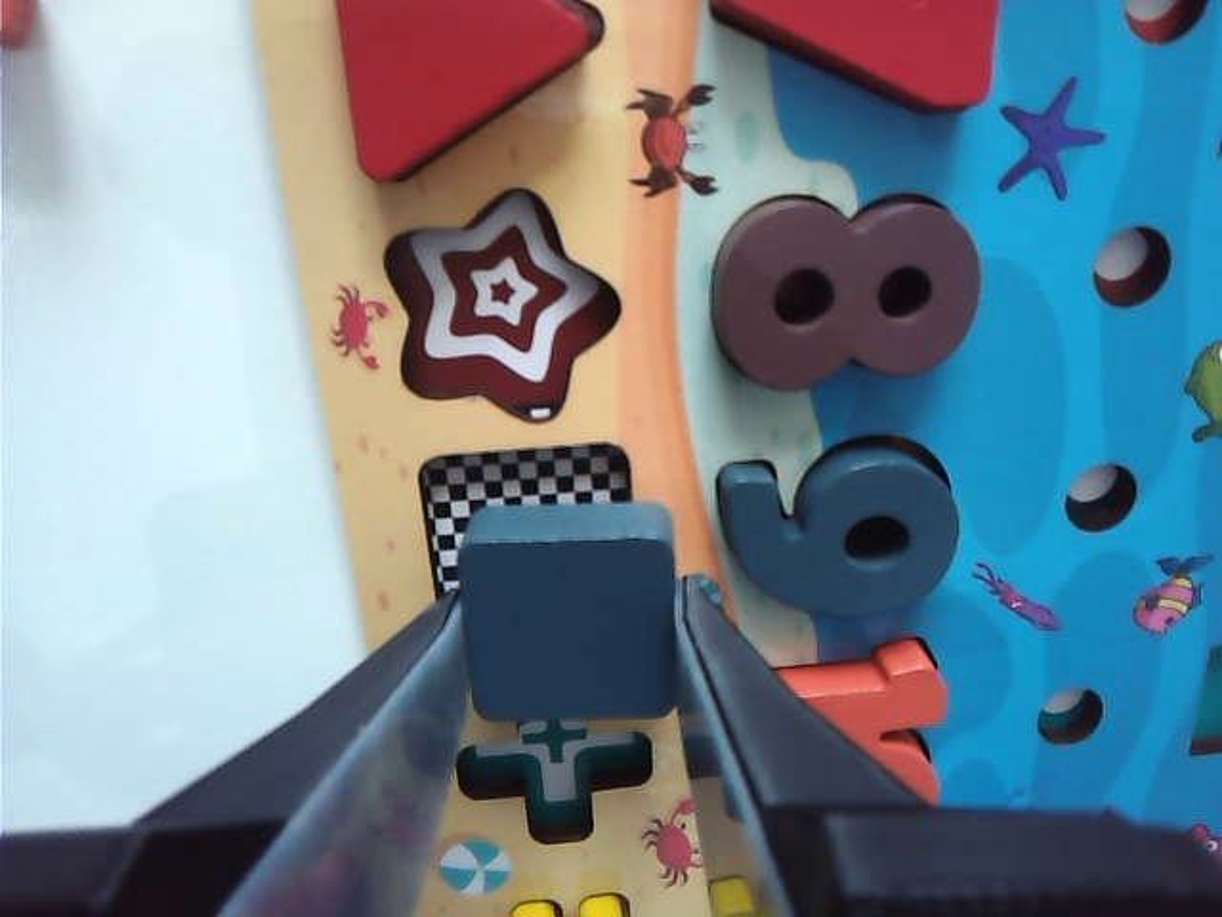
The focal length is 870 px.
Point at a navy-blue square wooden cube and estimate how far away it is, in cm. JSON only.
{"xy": [566, 597], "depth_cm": 11.4}
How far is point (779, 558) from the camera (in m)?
0.141
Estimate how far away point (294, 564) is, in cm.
14.8
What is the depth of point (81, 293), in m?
0.124
